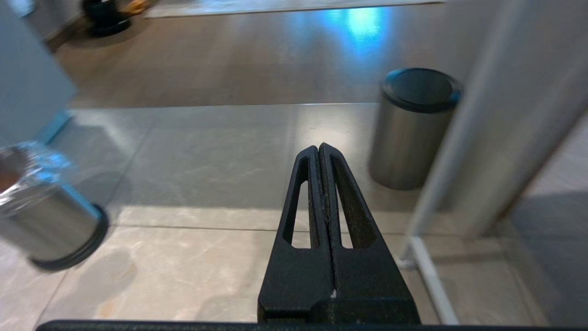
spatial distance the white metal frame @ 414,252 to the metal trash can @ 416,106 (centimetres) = 34.8
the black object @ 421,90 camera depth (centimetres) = 76.1
